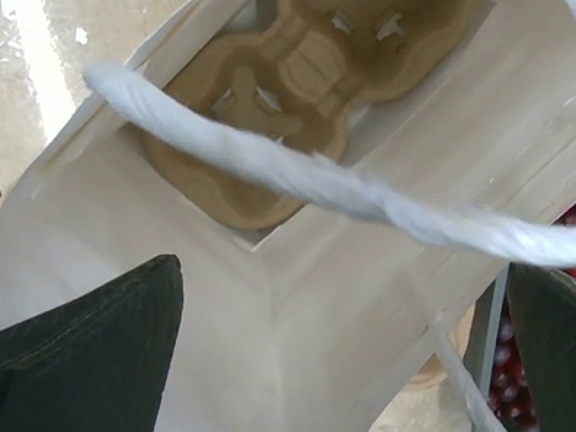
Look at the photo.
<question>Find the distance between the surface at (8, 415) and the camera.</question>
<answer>78 millimetres.</answer>
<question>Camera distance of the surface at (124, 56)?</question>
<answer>364 millimetres.</answer>
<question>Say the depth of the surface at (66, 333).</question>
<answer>96 millimetres.</answer>
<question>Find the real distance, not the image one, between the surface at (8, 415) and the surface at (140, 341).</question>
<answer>45 millimetres.</answer>
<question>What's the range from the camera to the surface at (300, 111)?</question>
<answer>359 millimetres.</answer>
